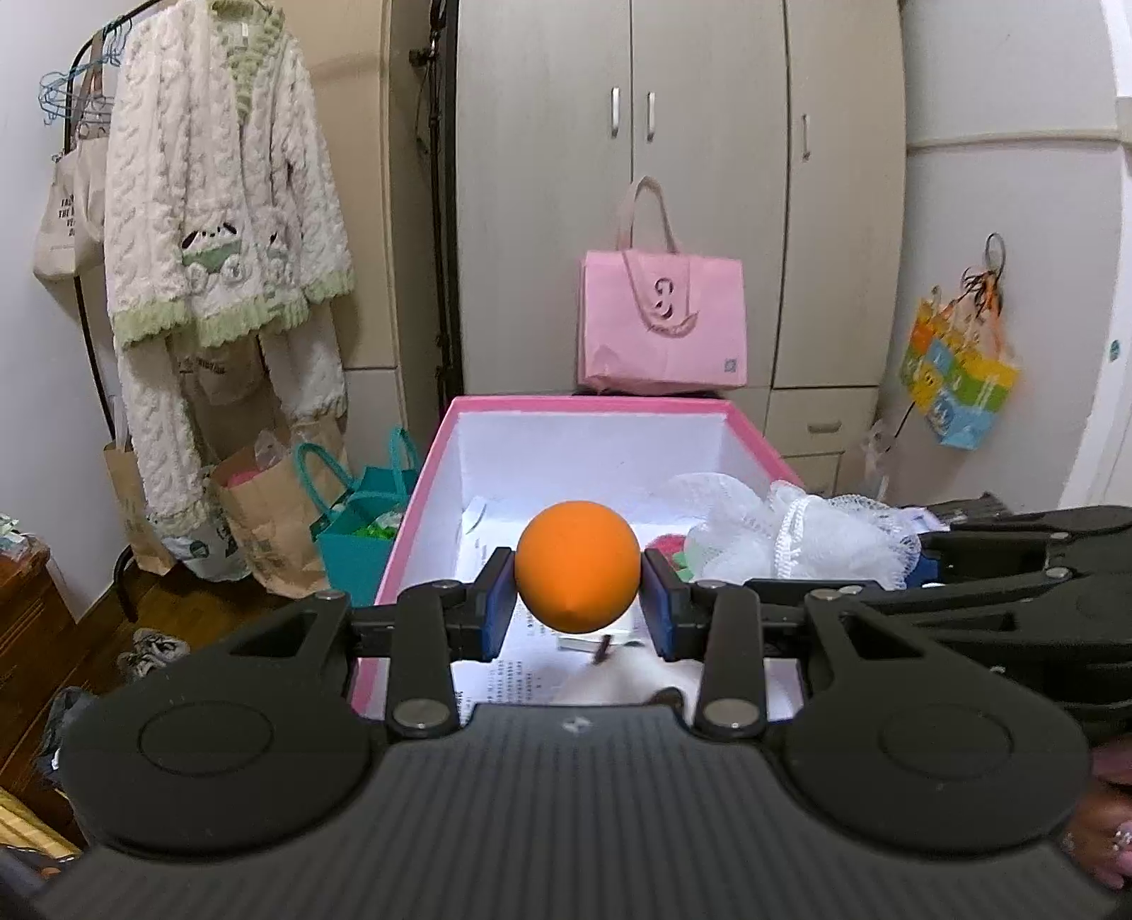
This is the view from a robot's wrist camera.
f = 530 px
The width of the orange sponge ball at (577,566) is 1.4 in.
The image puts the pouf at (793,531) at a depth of 6.6 in.
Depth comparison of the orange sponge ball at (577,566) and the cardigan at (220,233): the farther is the cardigan.
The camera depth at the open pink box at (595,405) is 14.9 in.
